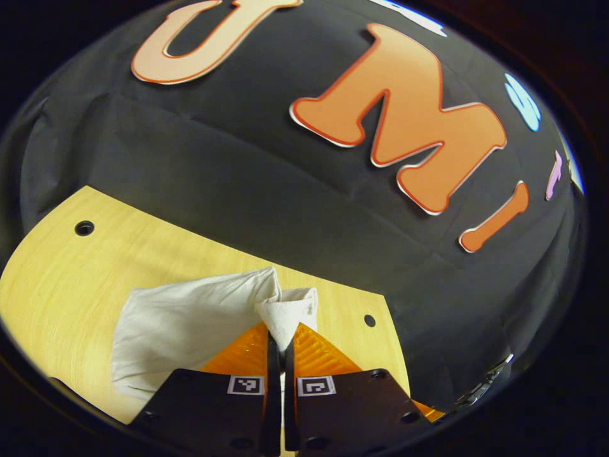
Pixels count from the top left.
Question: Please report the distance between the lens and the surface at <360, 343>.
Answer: Approx. 47.2cm

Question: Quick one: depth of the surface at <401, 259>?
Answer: Approx. 53.0cm

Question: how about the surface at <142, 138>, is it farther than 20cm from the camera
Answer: Yep

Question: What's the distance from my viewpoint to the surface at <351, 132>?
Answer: Approx. 28.0cm

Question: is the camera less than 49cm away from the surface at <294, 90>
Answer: Yep

